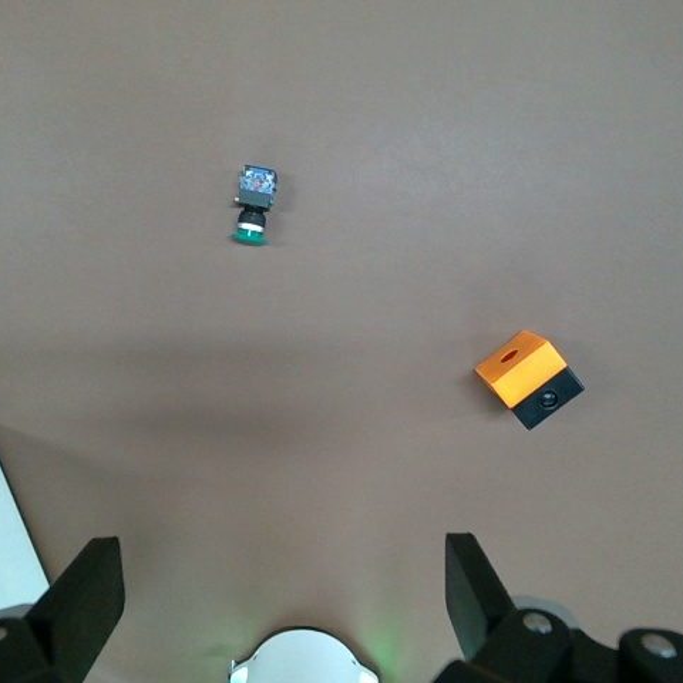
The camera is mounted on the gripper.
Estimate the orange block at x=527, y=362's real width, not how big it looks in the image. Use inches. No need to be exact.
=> About 3 in
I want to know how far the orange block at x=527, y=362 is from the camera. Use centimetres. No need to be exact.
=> About 55 cm
